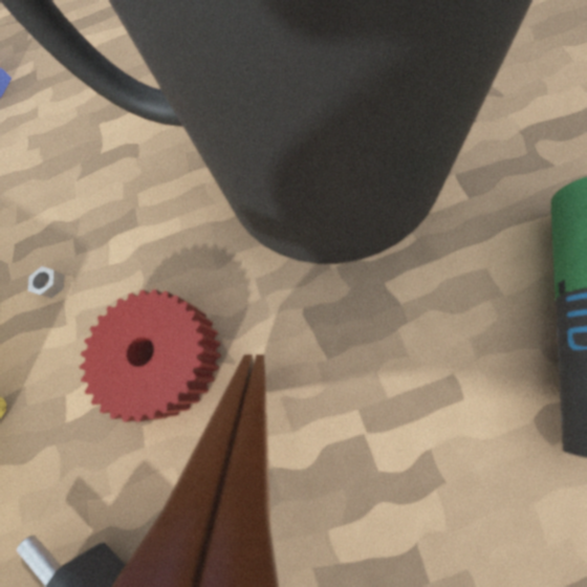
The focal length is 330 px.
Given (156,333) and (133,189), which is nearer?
(156,333)

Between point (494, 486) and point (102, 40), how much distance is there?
23.8 cm

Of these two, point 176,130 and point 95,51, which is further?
point 176,130

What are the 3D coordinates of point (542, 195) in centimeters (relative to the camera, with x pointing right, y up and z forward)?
(8.0, 3.1, 10.5)

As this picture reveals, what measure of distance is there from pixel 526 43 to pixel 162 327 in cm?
16.6

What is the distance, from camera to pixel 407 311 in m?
0.100

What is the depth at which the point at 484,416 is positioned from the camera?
0.291ft

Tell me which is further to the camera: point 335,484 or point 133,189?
point 133,189

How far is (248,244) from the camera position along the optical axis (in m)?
0.115

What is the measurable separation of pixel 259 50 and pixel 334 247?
0.059m

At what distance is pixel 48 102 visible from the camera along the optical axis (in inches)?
5.98

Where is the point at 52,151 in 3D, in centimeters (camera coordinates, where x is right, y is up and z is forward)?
(-10.5, 6.2, 14.2)

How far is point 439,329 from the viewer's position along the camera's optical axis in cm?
9.7

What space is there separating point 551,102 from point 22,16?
15.9 centimetres

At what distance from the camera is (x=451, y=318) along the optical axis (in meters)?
0.098

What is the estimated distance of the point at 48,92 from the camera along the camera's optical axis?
0.154 metres

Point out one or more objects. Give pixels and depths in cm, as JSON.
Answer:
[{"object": "nut", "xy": [42, 280], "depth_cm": 12.0}, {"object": "gear", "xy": [133, 350], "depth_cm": 9.7}]

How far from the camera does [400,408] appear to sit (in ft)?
0.303
